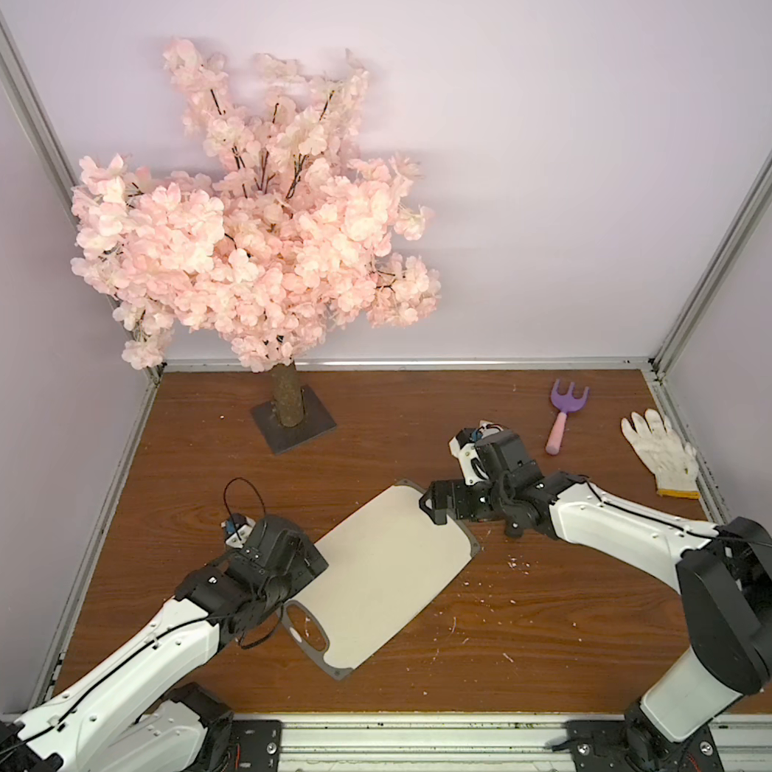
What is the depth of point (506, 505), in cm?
71.1
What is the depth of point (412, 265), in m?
0.806
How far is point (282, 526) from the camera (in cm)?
65.6
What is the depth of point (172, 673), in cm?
52.1
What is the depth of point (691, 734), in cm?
61.5
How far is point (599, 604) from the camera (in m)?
0.893
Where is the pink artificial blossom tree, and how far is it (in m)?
(287, 237), 0.776 m
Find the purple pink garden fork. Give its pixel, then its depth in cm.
(566, 403), 114.7 cm
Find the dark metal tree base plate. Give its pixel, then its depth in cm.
(315, 420), 114.1 cm
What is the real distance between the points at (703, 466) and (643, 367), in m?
0.269
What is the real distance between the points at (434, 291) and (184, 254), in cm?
42.5
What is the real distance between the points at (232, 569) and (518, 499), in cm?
36.9
